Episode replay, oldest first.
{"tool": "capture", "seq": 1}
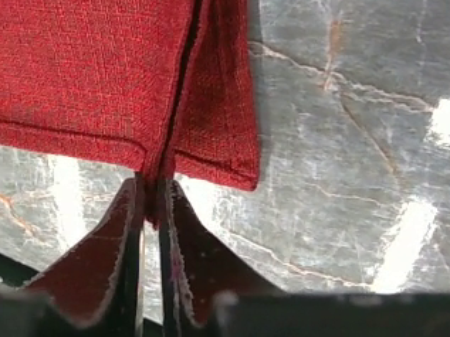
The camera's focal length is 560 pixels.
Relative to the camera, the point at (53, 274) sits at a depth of 8.5 centimetres.
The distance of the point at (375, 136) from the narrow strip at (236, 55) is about 4.3 centimetres.
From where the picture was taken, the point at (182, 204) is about 12.2 centimetres away.
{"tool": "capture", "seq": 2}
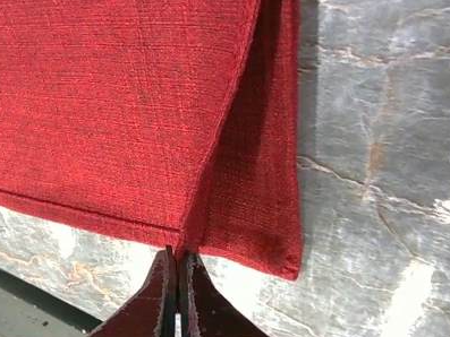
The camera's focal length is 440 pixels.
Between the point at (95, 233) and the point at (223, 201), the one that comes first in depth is the point at (223, 201).
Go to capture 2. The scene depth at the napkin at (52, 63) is 16.5 centimetres.
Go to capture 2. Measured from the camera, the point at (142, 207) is 18.1 centimetres away.
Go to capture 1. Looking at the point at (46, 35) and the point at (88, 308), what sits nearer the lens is the point at (88, 308).
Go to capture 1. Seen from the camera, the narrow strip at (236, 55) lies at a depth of 15.0 centimetres.
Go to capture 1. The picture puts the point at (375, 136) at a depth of 15.4 centimetres.
